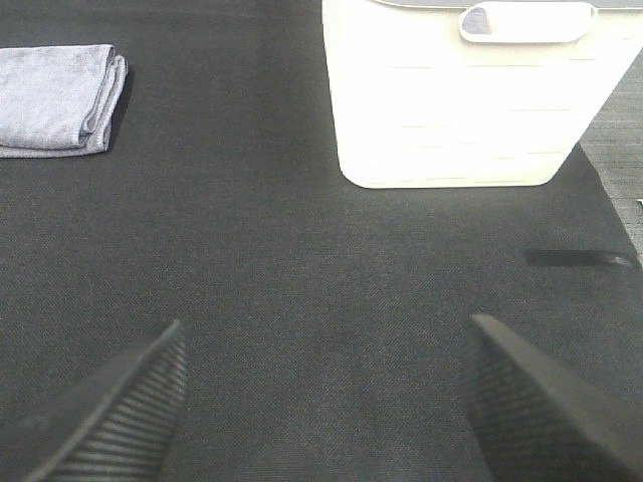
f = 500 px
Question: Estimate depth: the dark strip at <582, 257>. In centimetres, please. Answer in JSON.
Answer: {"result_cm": 44.3}

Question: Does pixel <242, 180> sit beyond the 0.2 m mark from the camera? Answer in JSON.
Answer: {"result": true}

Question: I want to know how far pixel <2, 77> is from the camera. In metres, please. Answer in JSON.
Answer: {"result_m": 0.539}

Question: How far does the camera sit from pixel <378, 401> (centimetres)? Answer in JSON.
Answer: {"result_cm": 35.7}

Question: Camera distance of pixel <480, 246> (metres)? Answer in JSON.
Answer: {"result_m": 0.448}

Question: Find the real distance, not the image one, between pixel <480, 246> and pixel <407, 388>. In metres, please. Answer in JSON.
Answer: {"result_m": 0.152}

